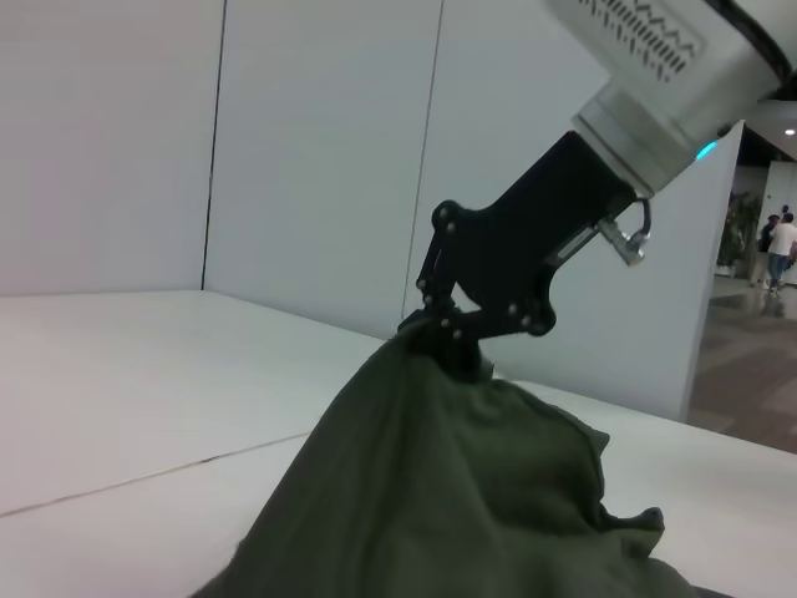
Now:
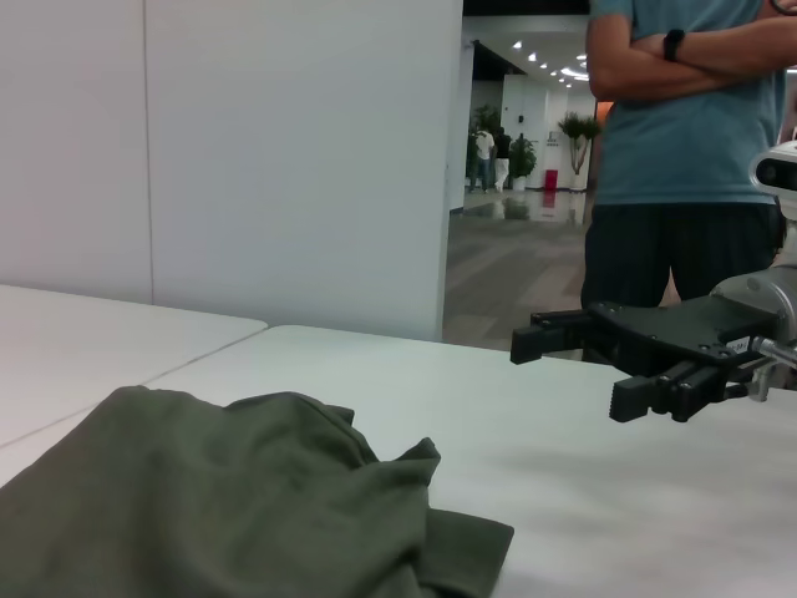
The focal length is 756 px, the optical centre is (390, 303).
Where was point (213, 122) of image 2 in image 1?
[478, 182]
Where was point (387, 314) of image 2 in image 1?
[629, 386]
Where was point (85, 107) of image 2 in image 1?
[367, 162]
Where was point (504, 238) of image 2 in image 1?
[753, 334]
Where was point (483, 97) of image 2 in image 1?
[745, 183]
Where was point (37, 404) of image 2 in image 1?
[302, 414]
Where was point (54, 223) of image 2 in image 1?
[324, 262]
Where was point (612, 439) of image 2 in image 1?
out of view
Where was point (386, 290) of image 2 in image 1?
[631, 361]
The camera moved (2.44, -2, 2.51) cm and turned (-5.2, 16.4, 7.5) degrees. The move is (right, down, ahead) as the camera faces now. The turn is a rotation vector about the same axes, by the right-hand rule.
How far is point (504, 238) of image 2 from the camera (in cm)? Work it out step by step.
Same point in image 1: (753, 334)
Lens distortion: small
Without the rotation = (753, 334) rotated by (5.2, -16.4, -7.5) degrees = (511, 235)
Disparity in x = 511 − 504 = 7 px, too small to triangulate
Estimated depth ≈ 662.2 cm
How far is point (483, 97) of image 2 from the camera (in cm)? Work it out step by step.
Same point in image 1: (745, 183)
Lens distortion: small
Without the rotation = (745, 183) rotated by (5.2, -16.4, -7.5) degrees = (490, 95)
Disparity in x = 490 − 483 = 7 px, too small to triangulate
Estimated depth ≈ 578.0 cm
